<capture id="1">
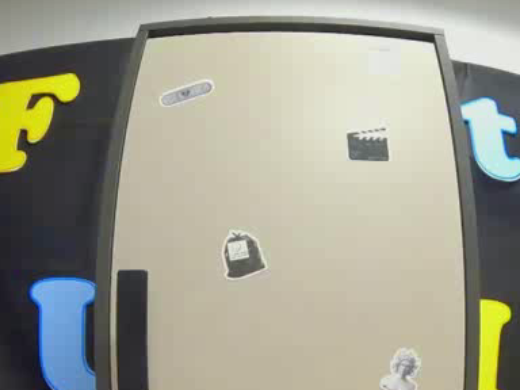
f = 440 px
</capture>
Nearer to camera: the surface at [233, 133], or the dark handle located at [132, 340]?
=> The dark handle located at [132, 340] is nearer the lens.
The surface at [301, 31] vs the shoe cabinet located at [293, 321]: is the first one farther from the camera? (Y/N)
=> Y
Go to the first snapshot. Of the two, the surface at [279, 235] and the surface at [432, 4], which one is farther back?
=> The surface at [432, 4], it's more distant.
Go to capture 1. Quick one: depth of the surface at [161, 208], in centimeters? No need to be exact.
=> That's 44 cm.
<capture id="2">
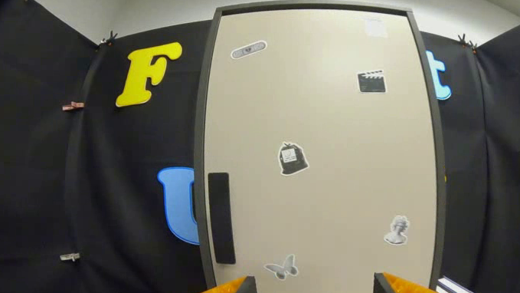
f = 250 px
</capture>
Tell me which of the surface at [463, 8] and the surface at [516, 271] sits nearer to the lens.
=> The surface at [516, 271] is closer to the camera.
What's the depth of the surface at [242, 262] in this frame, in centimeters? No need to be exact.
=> Looks like 34 cm.
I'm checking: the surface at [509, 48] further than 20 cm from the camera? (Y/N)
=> Y
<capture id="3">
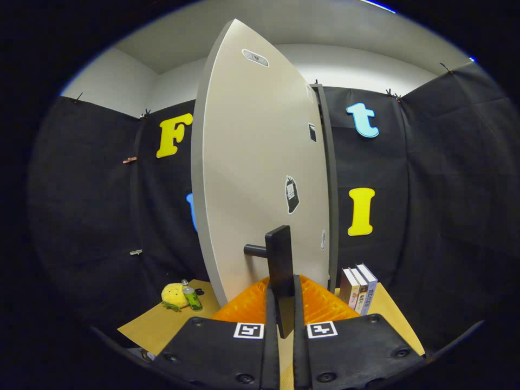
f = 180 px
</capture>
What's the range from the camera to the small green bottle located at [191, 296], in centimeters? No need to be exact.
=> Around 61 cm.
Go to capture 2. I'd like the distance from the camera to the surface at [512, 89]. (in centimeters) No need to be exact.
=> Roughly 59 cm.
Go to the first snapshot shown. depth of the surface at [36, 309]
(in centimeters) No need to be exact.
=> Its depth is about 82 cm.
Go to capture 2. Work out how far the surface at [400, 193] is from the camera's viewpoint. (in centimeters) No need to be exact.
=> It's 31 cm away.
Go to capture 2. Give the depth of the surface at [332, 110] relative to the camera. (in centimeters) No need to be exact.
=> Approximately 35 cm.
